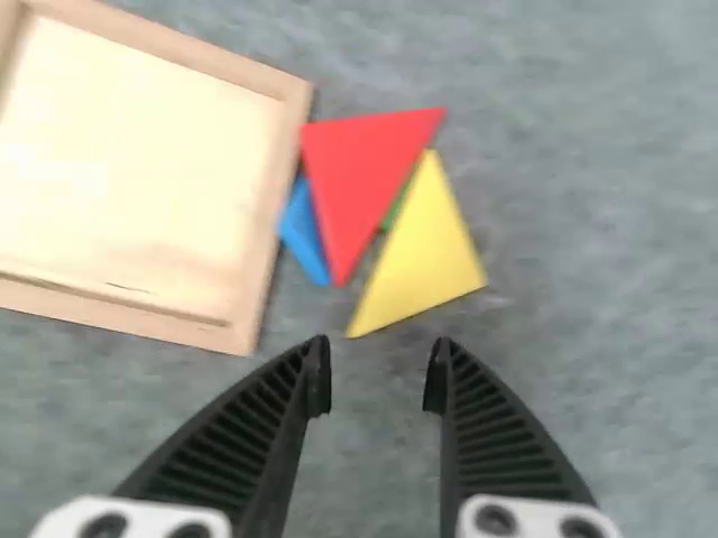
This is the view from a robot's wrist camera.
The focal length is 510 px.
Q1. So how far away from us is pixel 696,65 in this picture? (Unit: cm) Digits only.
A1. 29.5

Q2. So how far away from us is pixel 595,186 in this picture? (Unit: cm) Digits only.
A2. 26.8

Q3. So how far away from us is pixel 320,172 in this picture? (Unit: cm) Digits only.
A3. 21.3

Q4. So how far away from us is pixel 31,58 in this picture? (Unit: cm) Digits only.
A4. 20.2

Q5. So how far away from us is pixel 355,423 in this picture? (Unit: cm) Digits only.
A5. 22.1

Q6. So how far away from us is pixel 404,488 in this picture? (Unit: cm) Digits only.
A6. 22.4

